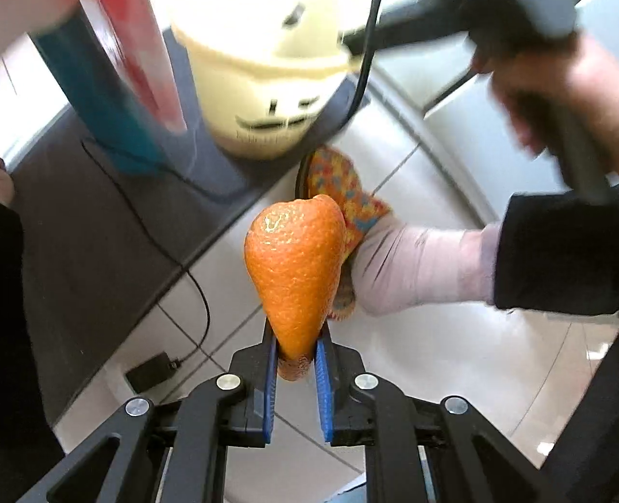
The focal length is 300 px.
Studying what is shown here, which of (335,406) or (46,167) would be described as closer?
(335,406)

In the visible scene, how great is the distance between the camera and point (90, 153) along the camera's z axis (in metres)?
0.38

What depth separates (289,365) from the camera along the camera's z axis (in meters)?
0.11

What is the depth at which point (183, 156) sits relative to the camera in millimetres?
430

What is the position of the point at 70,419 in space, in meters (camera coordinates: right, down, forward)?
(-0.420, 0.305, 0.338)

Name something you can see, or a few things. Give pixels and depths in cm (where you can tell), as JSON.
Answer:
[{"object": "teal table leg", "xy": [101, 95], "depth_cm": 21.5}, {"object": "checked cloth", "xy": [110, 8]}, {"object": "knitted slipper", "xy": [347, 196]}, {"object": "yellow bin", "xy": [267, 80]}, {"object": "orange peel", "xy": [296, 269], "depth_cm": 7.8}]

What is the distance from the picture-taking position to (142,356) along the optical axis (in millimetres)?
389

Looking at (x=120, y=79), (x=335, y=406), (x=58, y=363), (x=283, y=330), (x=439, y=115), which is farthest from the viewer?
(x=439, y=115)

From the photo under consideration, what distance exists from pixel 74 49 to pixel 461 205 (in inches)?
26.76

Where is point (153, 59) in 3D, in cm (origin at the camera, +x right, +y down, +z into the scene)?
(-11.7, -14.8, 17.0)

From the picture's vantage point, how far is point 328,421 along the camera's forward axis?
6.6 cm

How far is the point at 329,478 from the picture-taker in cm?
42.5

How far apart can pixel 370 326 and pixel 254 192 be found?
0.923ft

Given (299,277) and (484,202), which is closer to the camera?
(299,277)

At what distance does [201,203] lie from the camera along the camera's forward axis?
43.5 cm

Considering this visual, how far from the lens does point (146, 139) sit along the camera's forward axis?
1.174ft

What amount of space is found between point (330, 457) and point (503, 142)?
0.67 m

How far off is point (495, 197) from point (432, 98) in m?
0.24
